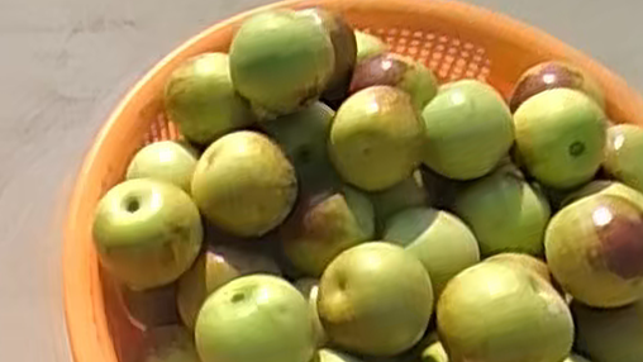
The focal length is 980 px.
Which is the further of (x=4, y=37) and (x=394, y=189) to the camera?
(x=4, y=37)

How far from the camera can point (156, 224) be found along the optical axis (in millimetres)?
335

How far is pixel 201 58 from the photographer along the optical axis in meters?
0.385

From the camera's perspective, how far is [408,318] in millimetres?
330

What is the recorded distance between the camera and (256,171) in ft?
1.139

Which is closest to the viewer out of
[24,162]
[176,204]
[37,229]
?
[176,204]

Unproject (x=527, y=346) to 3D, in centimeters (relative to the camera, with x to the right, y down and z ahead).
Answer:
(6.4, 5.2, 32.4)

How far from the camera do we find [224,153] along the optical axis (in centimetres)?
35.8

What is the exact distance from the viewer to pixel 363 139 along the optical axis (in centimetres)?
35.4

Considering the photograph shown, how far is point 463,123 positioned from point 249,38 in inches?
3.37

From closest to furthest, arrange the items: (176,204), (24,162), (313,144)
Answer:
(176,204), (313,144), (24,162)

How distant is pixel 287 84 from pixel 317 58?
14 millimetres

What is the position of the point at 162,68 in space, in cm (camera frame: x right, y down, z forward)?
(-6.4, -4.5, 38.9)

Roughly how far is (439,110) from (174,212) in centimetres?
11.0

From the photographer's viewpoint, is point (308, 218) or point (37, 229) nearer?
point (308, 218)

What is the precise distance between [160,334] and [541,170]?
160 mm

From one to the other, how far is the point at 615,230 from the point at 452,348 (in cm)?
7.0

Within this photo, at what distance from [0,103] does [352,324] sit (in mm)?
797

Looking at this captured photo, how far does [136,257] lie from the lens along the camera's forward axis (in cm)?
34.1

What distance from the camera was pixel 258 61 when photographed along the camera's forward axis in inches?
13.99

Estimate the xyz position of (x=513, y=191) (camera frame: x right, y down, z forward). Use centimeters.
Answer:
(7.2, 0.4, 39.0)

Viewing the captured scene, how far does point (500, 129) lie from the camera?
0.382m

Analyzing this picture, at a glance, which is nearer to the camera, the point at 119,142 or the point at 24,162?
the point at 119,142
